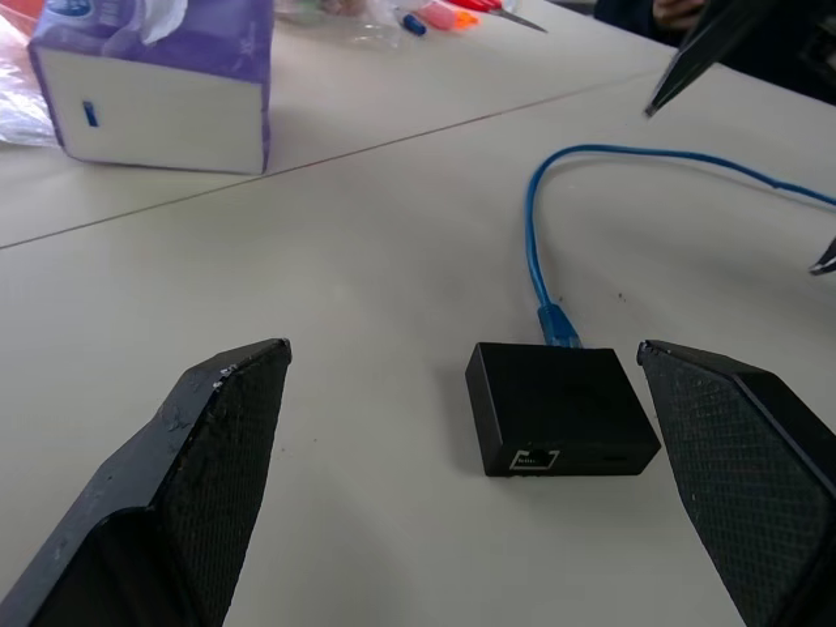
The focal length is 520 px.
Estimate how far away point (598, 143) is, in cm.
37.4
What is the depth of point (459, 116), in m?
0.365
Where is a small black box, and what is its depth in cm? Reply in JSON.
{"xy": [555, 410], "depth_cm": 16.5}
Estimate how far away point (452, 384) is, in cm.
18.8
